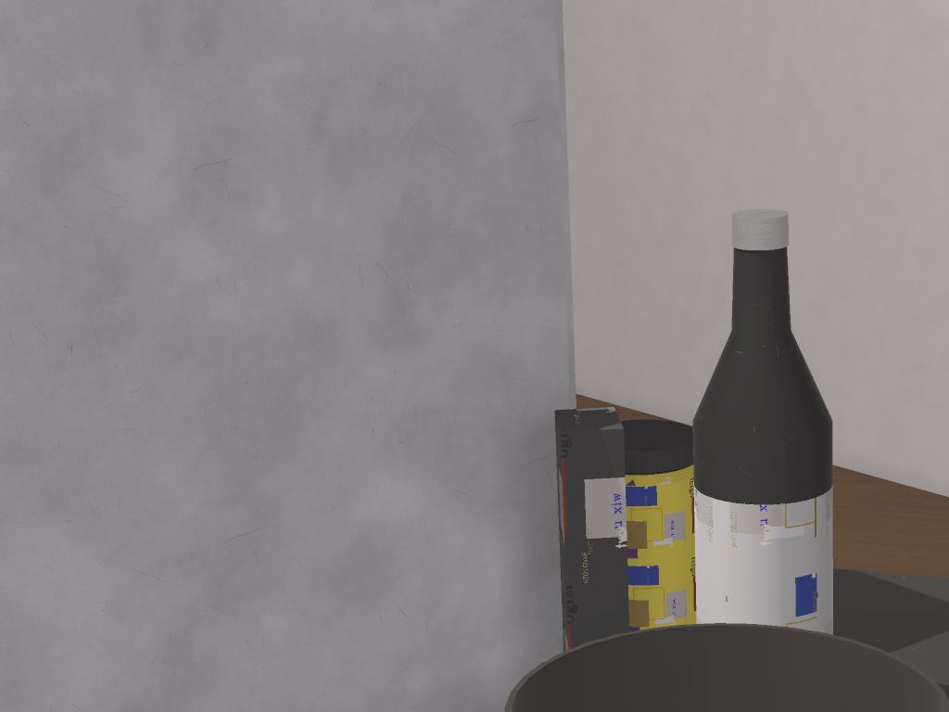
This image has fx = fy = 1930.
(1) I'd like the distance from the camera to the box seen at <591, 524>. Report lengths in centimeters. Return JSON.
Solution: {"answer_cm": 109.4}
(2) How far from the camera would you say the point at <49, 70> is (centimeters)? Return JSON.
Solution: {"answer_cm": 91.3}
(3) How far back from the lens is the point at <602, 431> (centimeters)? Return JSON.
Solution: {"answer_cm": 108.1}
(4) how far away is the point at <767, 39> from the box seen at <591, 524>
Report lengths in centimeters. Return JSON.
Solution: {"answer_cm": 323.6}
(5) Tell me the distance from the viewpoint to the bottle seen at <763, 455>. Report lengths in centimeters. Return JSON.
Solution: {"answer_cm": 102.6}
(6) i need the depth for the point at <666, 144>
Report lengths in centimeters. Return JSON.
Solution: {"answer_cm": 449.9}
